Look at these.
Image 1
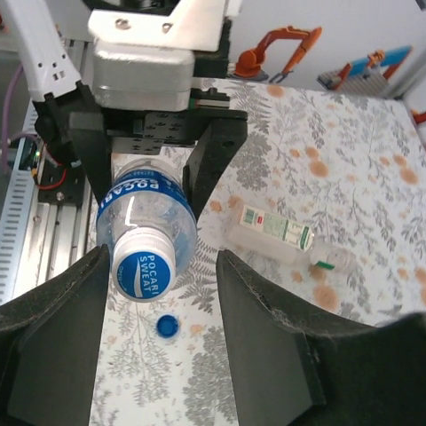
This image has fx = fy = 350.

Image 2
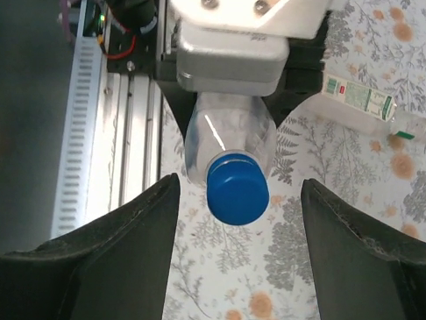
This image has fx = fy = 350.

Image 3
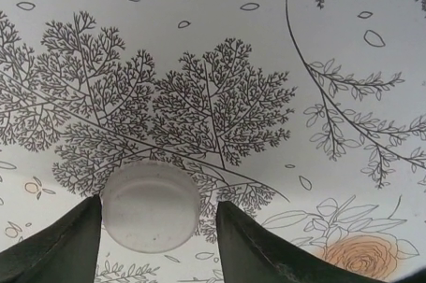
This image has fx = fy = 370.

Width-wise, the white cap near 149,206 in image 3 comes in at 38 millimeters.
